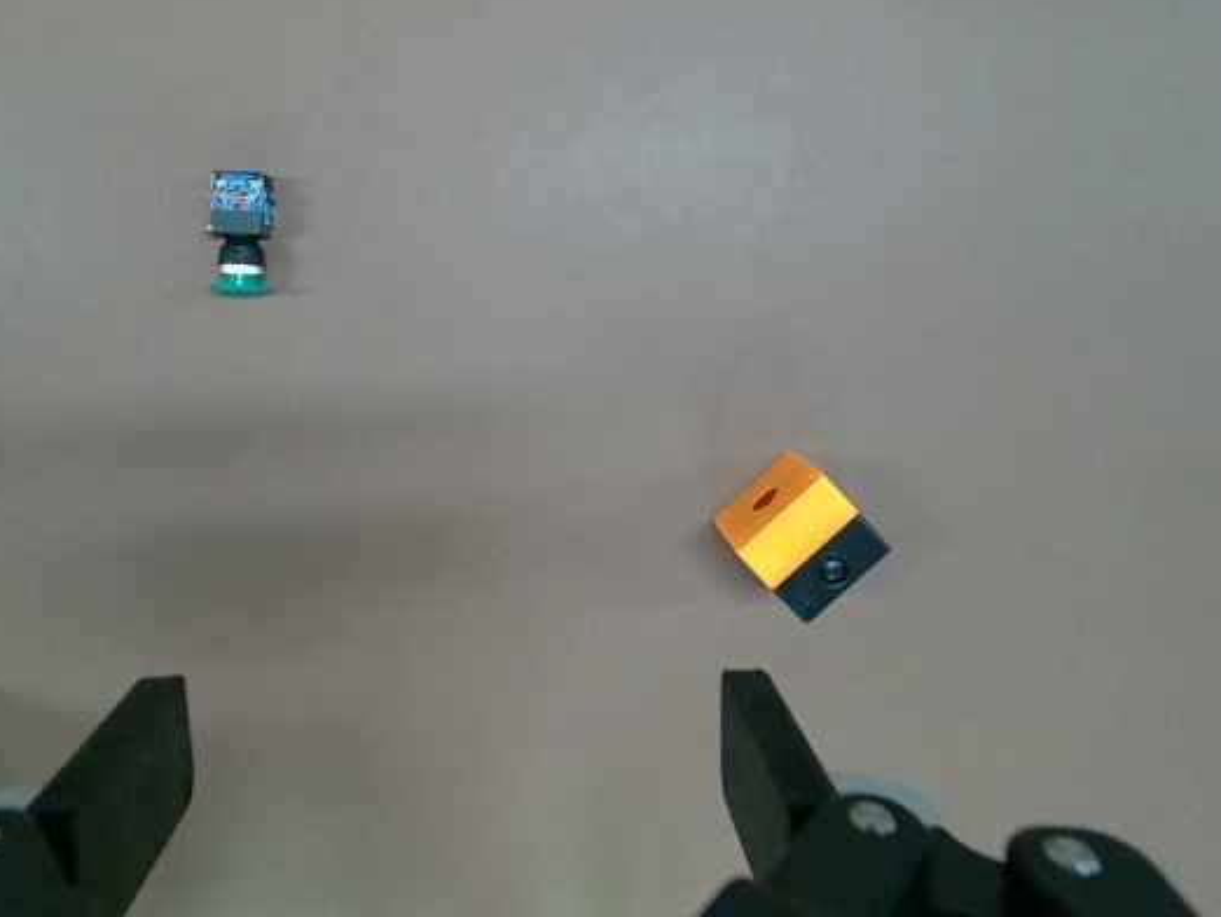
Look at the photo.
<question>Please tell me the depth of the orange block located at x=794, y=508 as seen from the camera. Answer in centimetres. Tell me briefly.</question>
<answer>From the lens, the orange block located at x=794, y=508 is about 55.5 cm away.</answer>
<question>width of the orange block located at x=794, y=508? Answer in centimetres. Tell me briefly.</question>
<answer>The real-world width of the orange block located at x=794, y=508 is close to 7.2 cm.</answer>
